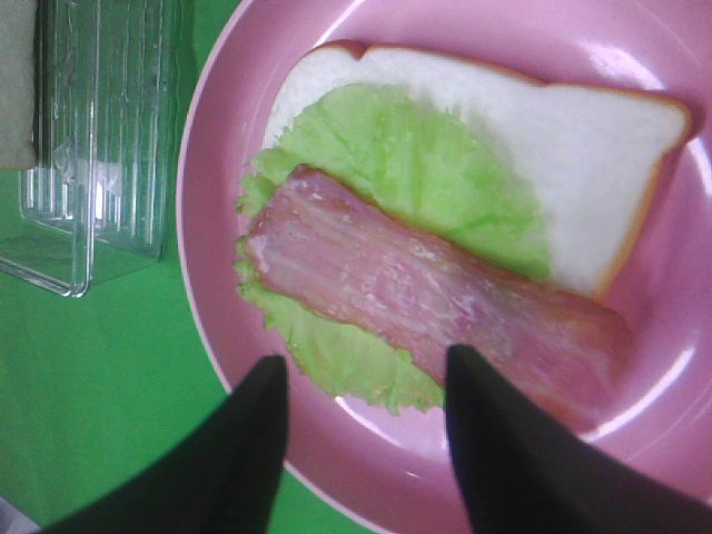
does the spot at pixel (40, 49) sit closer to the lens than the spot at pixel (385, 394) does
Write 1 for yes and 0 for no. 0
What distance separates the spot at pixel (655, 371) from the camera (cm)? 17
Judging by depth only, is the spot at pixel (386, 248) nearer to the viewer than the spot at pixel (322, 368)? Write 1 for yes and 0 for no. 1
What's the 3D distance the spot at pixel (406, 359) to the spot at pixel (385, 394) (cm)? 2
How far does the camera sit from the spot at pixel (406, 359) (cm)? 19
